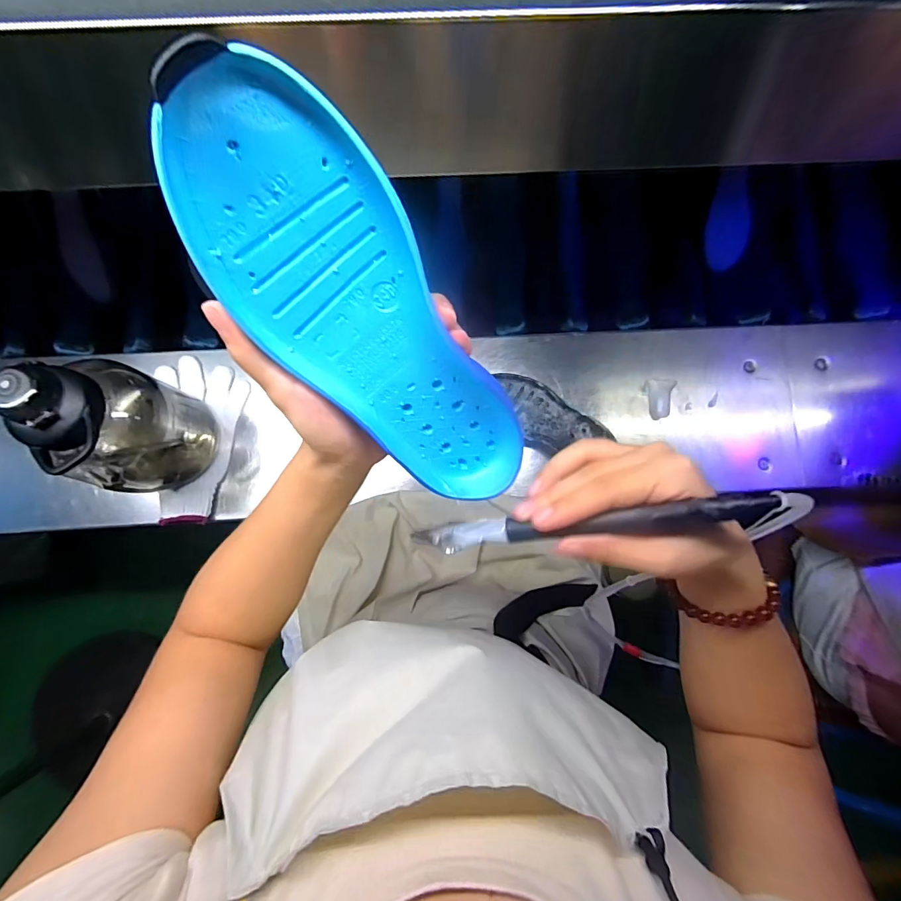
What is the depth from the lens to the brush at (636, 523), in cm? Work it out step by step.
Edges: (415, 533), (811, 512)
Physical size across the line of sight ~ 20.4 cm
Size in pixels = sqrt((811 - 415)**2 + (533 - 512)**2) = 397 px
Focal length ~ 430 px
Distance from the camera = focal length * physical size / size in pixels = 430 * 20.4 / 397 = 22.1 cm
